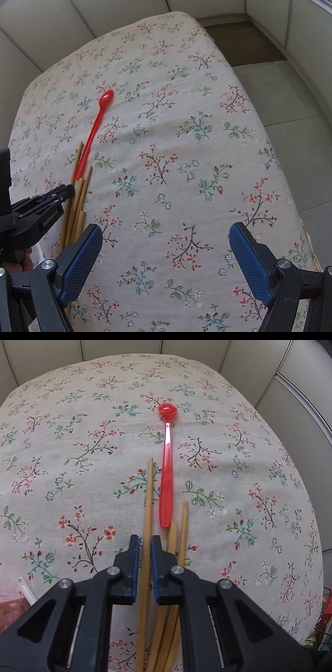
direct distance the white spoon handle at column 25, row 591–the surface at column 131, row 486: 15 cm
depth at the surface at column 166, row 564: 9 cm
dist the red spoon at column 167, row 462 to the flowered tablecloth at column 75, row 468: 9 cm
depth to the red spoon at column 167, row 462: 15 cm
